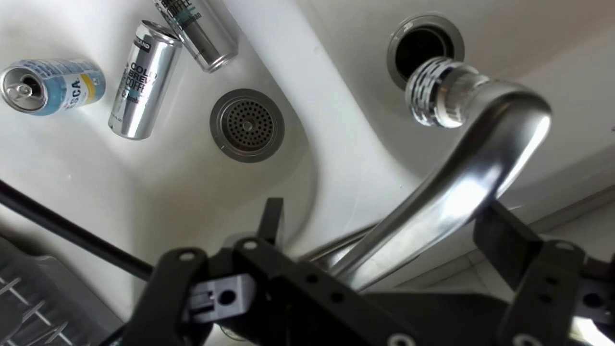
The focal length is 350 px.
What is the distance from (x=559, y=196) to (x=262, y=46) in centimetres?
31.4

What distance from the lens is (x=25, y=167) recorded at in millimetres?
415

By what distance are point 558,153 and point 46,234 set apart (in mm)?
545

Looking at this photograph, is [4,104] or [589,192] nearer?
[589,192]

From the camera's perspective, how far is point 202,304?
0.364 feet

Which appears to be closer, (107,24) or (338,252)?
(338,252)

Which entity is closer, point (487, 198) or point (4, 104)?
point (487, 198)

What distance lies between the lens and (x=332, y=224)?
355mm

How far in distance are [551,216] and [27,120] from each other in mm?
612

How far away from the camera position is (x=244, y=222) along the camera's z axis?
0.556 m

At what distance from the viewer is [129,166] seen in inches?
21.81

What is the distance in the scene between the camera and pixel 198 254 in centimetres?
10.9

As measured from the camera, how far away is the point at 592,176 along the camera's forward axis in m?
0.333

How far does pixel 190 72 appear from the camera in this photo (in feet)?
1.689

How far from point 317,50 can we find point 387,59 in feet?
0.898

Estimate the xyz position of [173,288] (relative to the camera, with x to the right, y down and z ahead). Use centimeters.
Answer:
(-3.6, 3.0, 9.4)

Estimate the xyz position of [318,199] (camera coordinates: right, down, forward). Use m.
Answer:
(0.008, 0.025, 0.350)

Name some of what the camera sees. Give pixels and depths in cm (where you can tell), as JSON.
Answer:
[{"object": "spout", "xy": [447, 202], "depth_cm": 15.9}, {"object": "drain", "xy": [417, 48], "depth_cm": 54.5}, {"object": "nozzle", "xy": [439, 92]}]
